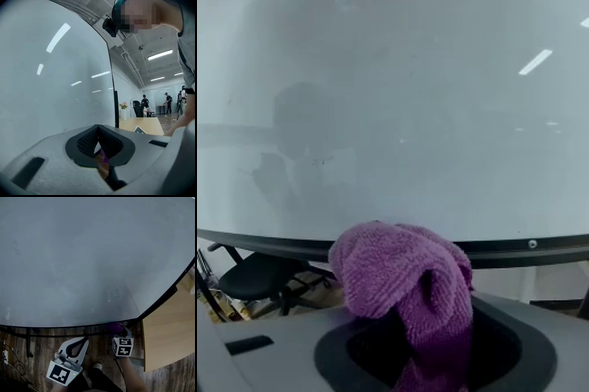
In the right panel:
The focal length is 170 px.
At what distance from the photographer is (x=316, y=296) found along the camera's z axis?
1.089m

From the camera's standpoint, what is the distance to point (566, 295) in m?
0.482

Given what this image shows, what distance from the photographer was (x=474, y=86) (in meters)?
0.282

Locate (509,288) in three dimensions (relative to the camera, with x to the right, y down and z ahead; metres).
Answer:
(0.563, 0.470, 0.657)

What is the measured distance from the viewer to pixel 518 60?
0.788ft

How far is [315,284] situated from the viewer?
1185mm

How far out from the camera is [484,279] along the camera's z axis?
2.340 feet

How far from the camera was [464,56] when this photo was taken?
281mm

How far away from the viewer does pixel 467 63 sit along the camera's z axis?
28.2 centimetres

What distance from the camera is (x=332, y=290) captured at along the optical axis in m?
1.141
